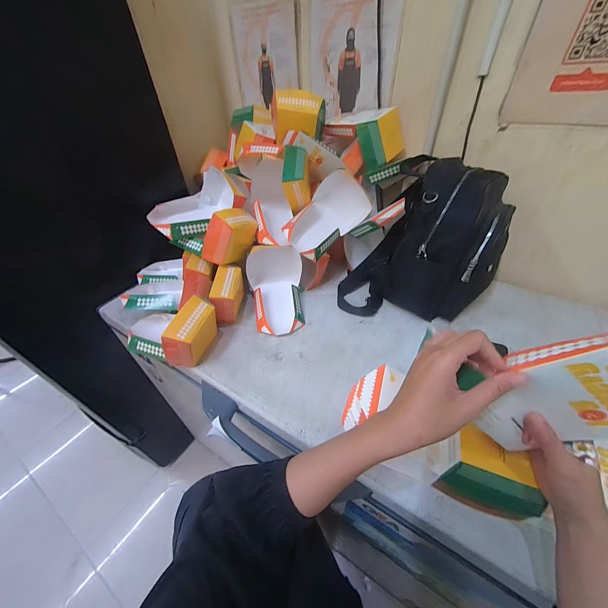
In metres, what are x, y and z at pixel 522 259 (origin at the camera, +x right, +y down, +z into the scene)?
(0.537, -0.109, 0.641)

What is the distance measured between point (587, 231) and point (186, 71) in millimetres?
1043

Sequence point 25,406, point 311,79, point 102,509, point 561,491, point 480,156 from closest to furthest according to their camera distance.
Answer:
point 561,491
point 480,156
point 311,79
point 102,509
point 25,406

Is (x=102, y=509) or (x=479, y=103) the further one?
(x=102, y=509)

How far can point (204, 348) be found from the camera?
0.53 metres

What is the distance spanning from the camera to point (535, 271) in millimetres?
638

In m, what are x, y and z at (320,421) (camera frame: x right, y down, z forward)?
(0.028, 0.194, 0.433)

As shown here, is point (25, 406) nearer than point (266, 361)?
No

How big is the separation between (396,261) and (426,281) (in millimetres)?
76

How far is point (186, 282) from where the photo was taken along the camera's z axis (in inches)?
20.57

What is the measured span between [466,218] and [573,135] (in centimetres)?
29.2

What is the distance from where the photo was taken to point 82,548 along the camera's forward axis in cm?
96.0

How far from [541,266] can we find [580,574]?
0.61 metres

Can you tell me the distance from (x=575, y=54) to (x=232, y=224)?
0.65m

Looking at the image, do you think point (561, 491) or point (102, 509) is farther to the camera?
point (102, 509)

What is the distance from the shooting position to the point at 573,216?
55.6 cm

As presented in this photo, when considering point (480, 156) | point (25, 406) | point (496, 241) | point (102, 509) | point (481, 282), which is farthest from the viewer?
point (25, 406)

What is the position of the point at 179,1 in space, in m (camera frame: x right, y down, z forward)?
(-0.299, -0.729, 0.628)

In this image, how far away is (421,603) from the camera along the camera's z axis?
0.81m

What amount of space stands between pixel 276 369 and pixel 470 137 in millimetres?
646

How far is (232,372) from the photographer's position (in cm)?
50.4

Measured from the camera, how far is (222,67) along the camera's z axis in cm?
76.6

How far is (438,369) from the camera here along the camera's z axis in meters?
0.22
